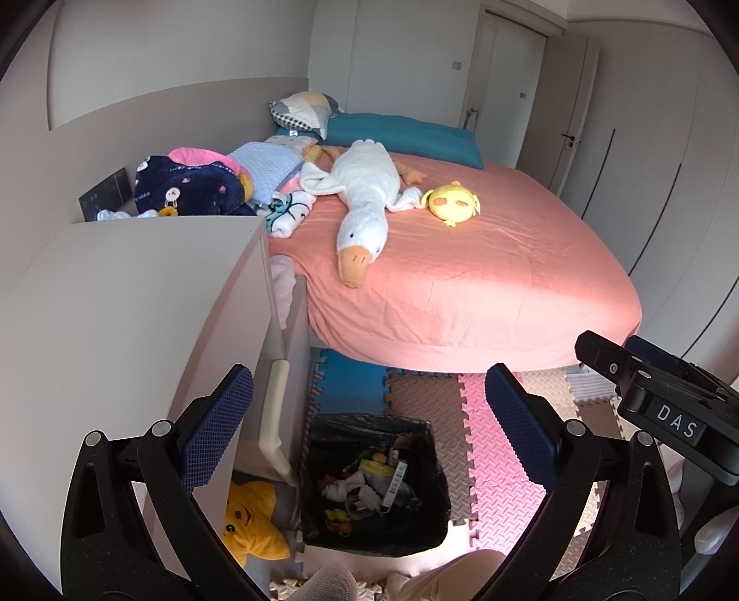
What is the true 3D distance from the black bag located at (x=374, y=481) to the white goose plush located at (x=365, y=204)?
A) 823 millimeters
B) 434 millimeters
A

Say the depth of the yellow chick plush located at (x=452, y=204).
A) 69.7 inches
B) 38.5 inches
B

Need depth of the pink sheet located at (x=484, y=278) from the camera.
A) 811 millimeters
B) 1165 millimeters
A

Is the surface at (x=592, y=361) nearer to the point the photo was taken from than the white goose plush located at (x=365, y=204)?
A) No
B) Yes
B

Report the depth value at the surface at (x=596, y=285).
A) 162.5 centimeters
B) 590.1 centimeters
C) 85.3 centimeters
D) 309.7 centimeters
C

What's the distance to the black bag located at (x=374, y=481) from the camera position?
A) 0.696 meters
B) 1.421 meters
A

